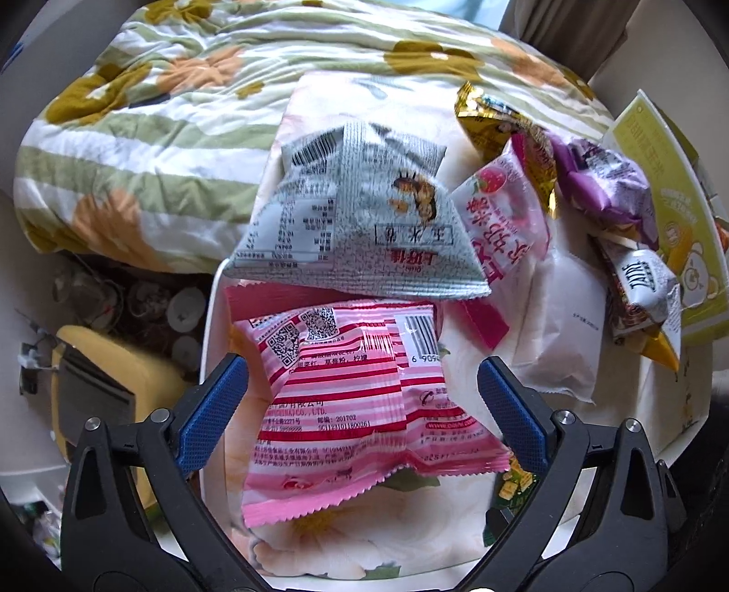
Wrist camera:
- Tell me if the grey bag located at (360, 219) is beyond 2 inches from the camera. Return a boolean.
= True
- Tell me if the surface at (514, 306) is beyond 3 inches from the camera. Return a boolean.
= True
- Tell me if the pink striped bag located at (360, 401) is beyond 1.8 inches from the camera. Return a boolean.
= True
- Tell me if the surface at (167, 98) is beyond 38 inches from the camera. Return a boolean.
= False
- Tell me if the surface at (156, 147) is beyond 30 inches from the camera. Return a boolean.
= False
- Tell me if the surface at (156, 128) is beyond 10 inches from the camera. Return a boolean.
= True
